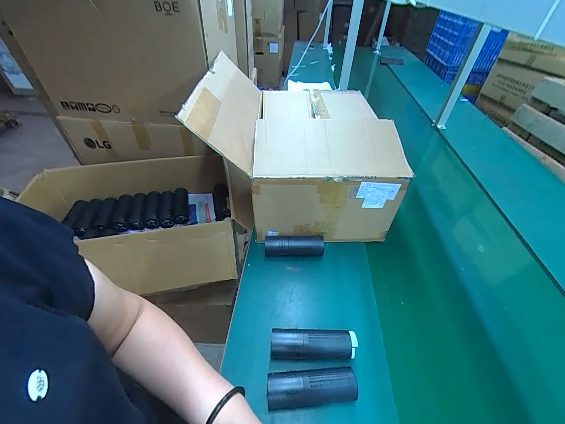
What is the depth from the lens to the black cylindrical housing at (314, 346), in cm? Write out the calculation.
Edge pixels: (270, 343), (358, 346)
Actual size parallel to the image plane ~ 18.3 cm
Size in pixels = sqrt((358 - 270)**2 + (346 - 343)**2) = 88 px
Focal length ~ 250 px
Depth = focal length * actual size / size in pixels = 250 * 18.3 / 88 = 52.0 cm
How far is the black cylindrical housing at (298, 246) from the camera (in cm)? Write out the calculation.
Edge pixels: (264, 246), (324, 246)
Actual size parallel to the image plane ~ 17.0 cm
Size in pixels = 324 - 264 = 60 px
Depth = focal length * actual size / size in pixels = 250 * 17.0 / 60 = 70.8 cm
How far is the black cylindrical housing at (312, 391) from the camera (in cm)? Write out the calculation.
Edge pixels: (267, 392), (357, 385)
Actual size parallel to the image plane ~ 17.1 cm
Size in pixels = sqrt((357 - 267)**2 + (392 - 385)**2) = 90 px
Depth = focal length * actual size / size in pixels = 250 * 17.1 / 90 = 47.5 cm
